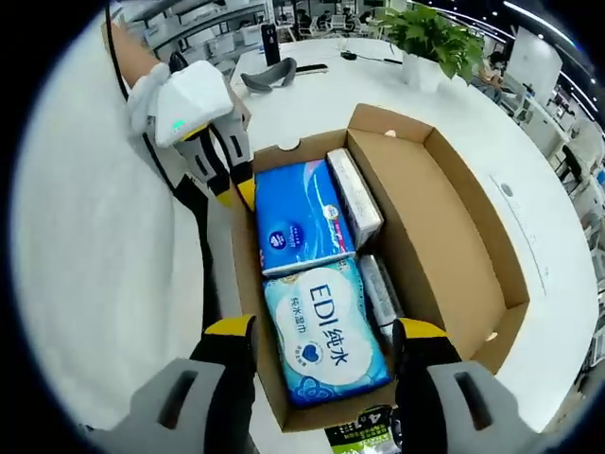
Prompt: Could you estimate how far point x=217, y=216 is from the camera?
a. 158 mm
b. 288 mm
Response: b

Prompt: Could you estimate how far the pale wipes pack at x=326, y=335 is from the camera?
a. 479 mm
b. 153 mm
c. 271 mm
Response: b

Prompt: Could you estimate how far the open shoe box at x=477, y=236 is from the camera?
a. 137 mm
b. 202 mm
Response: b

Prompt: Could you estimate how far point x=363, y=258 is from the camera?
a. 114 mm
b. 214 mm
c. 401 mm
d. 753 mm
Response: b

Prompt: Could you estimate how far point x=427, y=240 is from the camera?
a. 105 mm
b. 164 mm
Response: b

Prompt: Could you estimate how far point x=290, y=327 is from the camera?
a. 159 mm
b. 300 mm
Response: a

